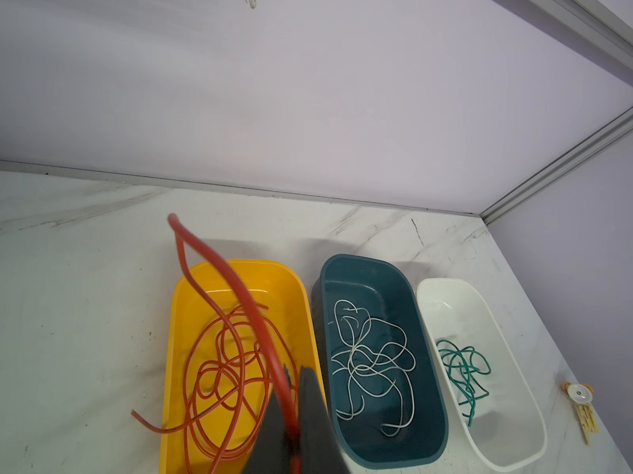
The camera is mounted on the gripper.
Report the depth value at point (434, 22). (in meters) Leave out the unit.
0.347
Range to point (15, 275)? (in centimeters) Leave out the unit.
28.4
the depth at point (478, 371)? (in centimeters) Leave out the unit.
48.9
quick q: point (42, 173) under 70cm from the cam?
yes
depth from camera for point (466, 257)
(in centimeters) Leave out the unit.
66.6
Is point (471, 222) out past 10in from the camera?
yes
